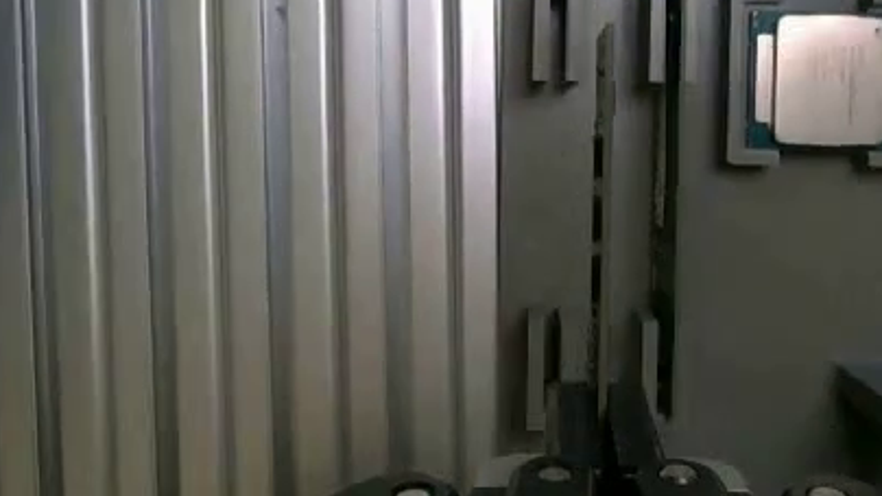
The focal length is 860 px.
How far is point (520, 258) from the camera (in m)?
0.292
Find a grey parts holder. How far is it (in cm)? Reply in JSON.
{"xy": [693, 269], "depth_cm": 29.1}
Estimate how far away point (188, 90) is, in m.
0.291
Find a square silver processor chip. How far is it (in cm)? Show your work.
Location: (828, 57)
Opposite edges: (831, 16), (831, 145)
Span in the image = 145 - 16 = 129 px
Real span ≈ 4.2 cm
Distance from the camera = focal length × real span / span in the image = 860 × 4.2 / 129 = 28.0 cm
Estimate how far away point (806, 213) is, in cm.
29.2
